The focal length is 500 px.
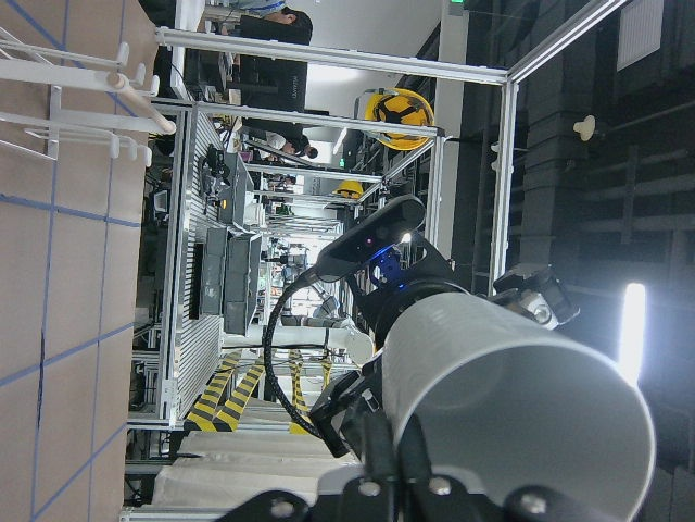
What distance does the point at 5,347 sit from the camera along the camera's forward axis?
67.2cm

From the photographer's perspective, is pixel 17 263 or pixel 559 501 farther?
pixel 17 263

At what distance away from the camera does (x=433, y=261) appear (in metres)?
0.342

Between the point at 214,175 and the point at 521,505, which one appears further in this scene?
the point at 214,175

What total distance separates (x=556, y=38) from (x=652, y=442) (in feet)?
3.756

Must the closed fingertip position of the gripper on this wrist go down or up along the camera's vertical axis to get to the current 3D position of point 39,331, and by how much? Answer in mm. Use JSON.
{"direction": "down", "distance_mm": 46}

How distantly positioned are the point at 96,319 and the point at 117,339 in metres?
0.154

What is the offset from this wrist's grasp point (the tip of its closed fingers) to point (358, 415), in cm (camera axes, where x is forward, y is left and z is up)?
(7.0, 0.9, -1.2)

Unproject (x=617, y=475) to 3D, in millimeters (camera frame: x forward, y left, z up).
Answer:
(156, -83, -66)

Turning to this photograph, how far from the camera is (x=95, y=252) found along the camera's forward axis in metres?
0.960

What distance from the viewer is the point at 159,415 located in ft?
5.987

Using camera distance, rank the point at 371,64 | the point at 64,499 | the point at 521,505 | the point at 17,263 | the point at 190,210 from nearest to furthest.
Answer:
1. the point at 521,505
2. the point at 17,263
3. the point at 64,499
4. the point at 371,64
5. the point at 190,210

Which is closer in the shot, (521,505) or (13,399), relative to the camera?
(521,505)

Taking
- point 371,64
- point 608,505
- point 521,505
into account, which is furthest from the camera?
point 371,64

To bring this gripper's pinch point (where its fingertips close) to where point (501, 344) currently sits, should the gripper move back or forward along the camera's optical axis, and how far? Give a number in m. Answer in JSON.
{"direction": "back", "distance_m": 0.022}

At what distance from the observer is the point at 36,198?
72.0 cm

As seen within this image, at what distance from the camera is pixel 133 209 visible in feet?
3.829

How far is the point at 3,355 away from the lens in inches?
26.27

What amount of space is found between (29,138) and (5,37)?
13.2 centimetres

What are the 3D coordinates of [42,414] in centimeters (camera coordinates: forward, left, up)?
(79.1, 48.4, -23.9)

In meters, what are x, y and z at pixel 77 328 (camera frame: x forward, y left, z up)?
(0.905, 0.491, -0.118)

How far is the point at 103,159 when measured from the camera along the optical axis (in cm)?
96.9

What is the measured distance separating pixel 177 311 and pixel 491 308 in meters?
1.763

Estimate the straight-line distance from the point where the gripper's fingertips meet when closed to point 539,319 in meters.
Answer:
0.118

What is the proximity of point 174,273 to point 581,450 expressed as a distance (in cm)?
175.8

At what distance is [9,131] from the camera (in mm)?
638

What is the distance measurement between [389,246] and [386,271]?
17 millimetres
